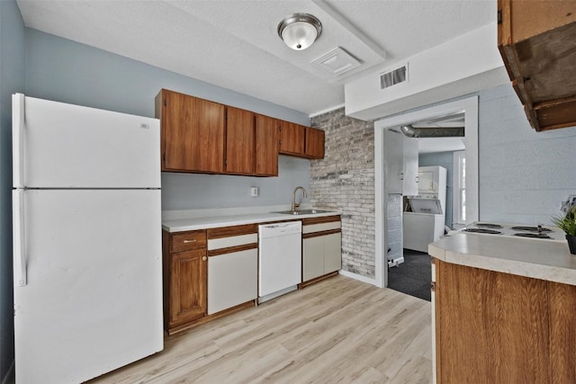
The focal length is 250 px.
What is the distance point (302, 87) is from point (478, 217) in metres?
2.33

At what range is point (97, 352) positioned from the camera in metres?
1.60

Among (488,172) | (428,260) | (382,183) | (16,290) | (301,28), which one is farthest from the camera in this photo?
(428,260)

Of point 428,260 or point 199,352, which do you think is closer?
point 199,352

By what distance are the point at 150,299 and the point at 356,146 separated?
294 cm

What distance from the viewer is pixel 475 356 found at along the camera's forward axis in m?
1.08

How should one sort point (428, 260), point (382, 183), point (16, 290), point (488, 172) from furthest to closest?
point (428, 260), point (382, 183), point (488, 172), point (16, 290)

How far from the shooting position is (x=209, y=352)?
75.6 inches

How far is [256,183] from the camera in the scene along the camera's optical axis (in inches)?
135

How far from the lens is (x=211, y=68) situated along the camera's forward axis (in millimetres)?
2600

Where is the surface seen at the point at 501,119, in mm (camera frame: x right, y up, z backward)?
(1891, 645, -2178)

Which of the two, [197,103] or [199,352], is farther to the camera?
[197,103]

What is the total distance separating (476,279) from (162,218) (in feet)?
8.65

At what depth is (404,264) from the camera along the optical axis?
4.20 meters

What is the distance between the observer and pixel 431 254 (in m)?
1.17

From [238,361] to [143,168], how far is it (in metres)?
1.58

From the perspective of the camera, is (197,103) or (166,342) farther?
(197,103)

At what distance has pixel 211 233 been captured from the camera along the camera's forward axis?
2340 millimetres

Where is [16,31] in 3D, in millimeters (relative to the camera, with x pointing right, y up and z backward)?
(-1913, 1129, -1735)

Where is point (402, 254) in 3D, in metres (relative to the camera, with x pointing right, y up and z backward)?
(2.08, -1.14, -4.46)

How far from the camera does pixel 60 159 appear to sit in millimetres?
1484

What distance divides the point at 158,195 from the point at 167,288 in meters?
0.86

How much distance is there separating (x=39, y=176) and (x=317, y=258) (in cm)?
279
